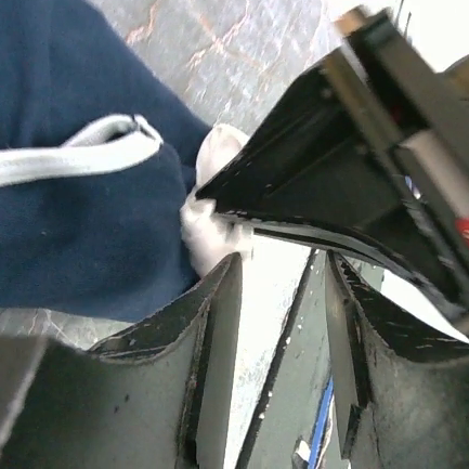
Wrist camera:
Depth-wise, along the approach, the fabric at (33,65) lies in front of the fingers by 3 cm.
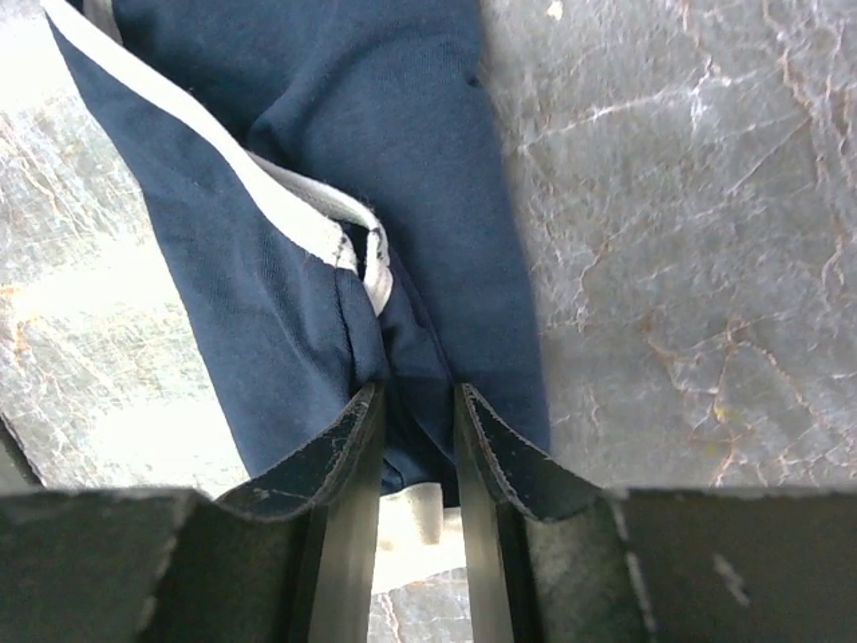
Depth-wise, along the approach, the fabric at (248,114) lies in front of the fingers by 4 cm.
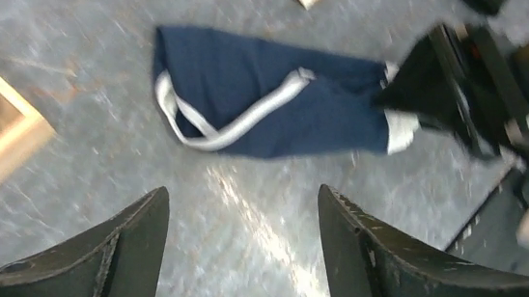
Depth-wise, along the approach, the navy fabric at (223,71) lies in front of the fingers by 15 cm.
